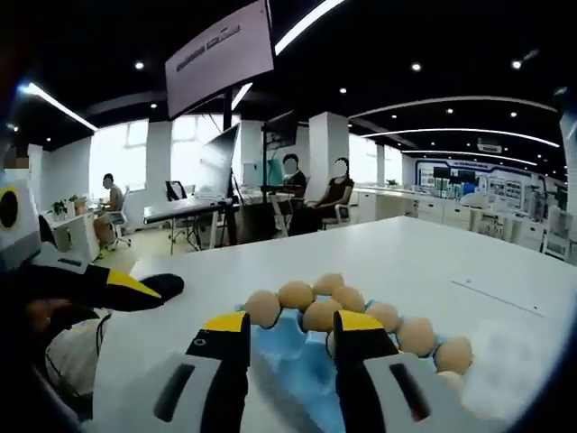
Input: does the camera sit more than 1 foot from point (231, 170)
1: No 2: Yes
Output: 2
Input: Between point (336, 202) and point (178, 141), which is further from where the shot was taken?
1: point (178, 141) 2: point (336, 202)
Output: 1
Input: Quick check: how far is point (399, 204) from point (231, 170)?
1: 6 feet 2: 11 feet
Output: 2
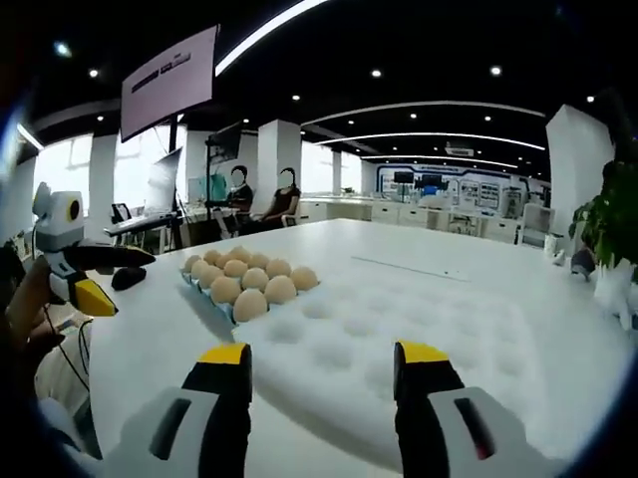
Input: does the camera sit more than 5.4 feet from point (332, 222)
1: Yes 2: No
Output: 2
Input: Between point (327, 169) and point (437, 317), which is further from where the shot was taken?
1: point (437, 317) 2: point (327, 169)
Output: 2
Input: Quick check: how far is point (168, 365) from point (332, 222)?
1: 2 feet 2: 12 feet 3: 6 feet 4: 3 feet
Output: 4
